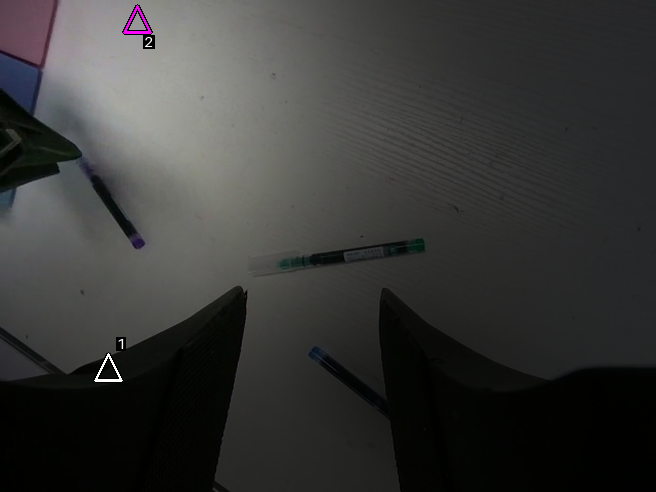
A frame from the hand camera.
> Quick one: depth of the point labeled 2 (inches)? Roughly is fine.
14
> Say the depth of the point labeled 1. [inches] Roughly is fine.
3
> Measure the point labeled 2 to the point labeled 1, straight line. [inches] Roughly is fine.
16
